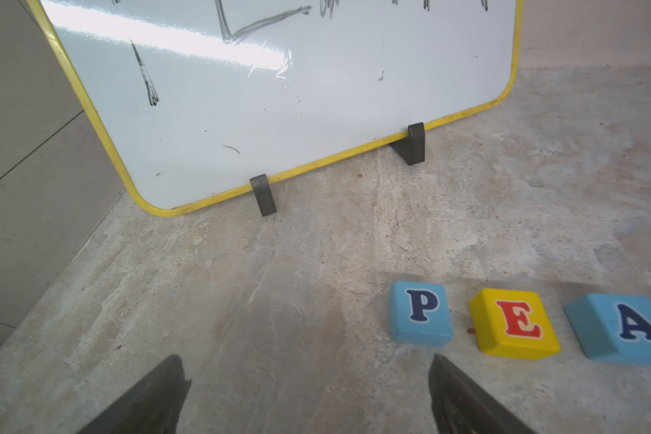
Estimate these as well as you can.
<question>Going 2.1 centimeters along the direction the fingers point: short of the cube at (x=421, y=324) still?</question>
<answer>Yes</answer>
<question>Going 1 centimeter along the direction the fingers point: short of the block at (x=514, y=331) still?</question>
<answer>Yes</answer>
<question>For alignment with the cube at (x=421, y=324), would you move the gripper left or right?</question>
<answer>Right</answer>
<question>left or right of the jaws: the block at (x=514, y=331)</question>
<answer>Right</answer>
